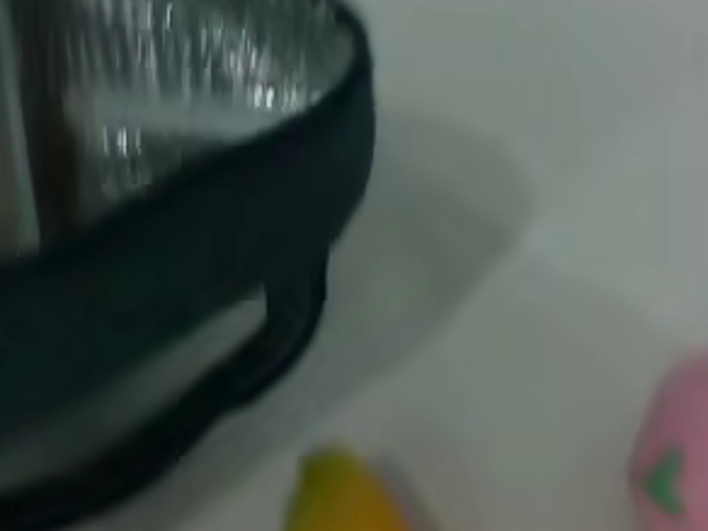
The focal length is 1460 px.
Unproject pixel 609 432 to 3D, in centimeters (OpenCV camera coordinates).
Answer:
(6.7, 4.4, 38.3)

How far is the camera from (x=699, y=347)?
0.393 meters

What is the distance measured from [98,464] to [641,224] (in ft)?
0.537

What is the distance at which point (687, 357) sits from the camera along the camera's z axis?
392mm

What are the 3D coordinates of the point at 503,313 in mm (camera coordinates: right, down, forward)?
(41, 13, 404)

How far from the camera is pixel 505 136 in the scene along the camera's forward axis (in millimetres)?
434

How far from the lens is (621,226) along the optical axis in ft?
1.359

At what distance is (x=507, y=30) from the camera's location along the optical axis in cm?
45.4

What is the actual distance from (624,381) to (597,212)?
54 millimetres

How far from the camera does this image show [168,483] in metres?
0.388

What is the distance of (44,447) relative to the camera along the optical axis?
0.372 m

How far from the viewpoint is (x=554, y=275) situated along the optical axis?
0.408 meters

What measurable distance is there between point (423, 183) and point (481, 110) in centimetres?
3.1

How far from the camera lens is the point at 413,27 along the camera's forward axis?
0.459m

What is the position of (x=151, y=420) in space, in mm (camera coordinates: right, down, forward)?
(-53, 41, 382)

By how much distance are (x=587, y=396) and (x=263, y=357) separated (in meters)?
0.087
